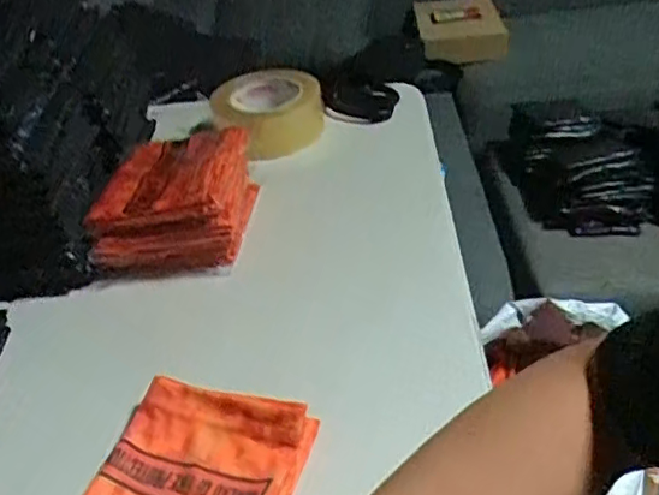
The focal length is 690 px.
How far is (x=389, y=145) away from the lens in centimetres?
77.7

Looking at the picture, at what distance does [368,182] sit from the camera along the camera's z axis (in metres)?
0.764

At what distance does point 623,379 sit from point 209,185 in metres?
0.343

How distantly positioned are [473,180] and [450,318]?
57.8 centimetres

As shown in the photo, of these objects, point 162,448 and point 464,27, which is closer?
point 162,448

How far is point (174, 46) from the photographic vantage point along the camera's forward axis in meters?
1.648

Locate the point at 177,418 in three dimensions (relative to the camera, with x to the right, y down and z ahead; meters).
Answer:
(-0.100, 0.113, 0.456)

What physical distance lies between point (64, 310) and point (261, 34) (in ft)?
4.300

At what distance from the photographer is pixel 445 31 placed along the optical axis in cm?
177.5

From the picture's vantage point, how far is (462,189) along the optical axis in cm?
119.0

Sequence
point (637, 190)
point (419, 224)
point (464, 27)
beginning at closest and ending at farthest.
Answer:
point (419, 224) → point (637, 190) → point (464, 27)

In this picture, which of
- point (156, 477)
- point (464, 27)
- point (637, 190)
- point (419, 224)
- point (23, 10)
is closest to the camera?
point (156, 477)

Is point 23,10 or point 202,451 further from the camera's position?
point 23,10

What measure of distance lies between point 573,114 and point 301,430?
1150mm

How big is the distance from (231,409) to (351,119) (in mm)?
426

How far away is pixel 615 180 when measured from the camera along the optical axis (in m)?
1.302

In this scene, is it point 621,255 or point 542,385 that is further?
point 621,255

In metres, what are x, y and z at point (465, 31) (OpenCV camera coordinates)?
(0.336, -0.532, 1.708)

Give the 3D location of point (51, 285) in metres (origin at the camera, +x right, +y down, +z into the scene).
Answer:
(-0.237, 0.032, 0.589)

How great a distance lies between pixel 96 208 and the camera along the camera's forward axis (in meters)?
0.600

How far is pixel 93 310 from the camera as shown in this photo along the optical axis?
2.009 feet

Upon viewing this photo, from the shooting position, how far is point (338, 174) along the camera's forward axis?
758 mm

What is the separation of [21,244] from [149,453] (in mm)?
227
